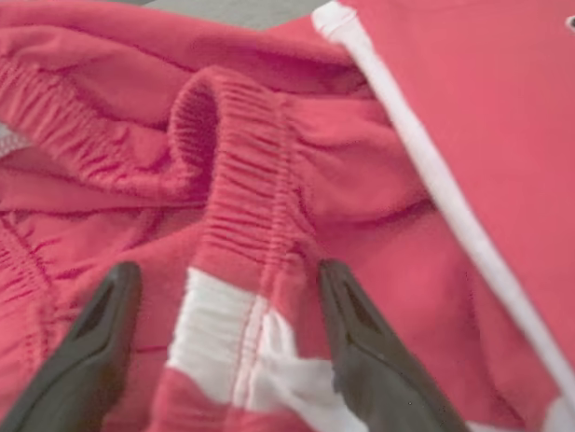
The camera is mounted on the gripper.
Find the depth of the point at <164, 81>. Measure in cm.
Approximately 13.0 cm.
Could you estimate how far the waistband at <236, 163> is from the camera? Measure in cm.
Estimated at 10.2 cm.
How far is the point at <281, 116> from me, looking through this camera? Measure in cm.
About 11.2 cm.
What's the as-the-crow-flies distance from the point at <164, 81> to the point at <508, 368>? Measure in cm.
Just about 11.0 cm.
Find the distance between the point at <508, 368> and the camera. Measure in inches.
Estimated at 3.7 in.
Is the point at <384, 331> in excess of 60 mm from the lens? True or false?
true
